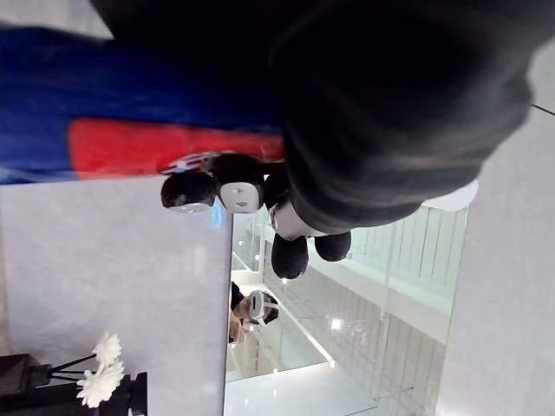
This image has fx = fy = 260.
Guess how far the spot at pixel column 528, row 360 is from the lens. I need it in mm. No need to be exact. 662 mm
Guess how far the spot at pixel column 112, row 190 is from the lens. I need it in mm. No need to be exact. 330 mm
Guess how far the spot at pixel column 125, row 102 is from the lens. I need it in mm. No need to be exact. 62 mm
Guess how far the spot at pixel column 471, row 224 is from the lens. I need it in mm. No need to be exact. 736 mm
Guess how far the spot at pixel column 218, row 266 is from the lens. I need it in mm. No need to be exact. 402 mm
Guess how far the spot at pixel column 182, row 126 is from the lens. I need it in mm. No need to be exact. 72 mm
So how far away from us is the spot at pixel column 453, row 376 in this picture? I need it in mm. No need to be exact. 805 mm
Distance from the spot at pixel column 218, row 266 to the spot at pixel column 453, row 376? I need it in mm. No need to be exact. 842 mm
